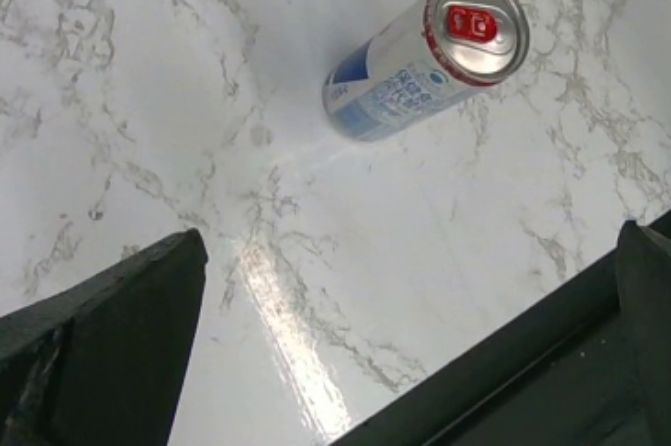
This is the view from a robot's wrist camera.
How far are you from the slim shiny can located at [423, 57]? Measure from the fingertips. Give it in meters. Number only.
0.178
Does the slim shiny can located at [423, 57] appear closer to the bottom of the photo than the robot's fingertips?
no
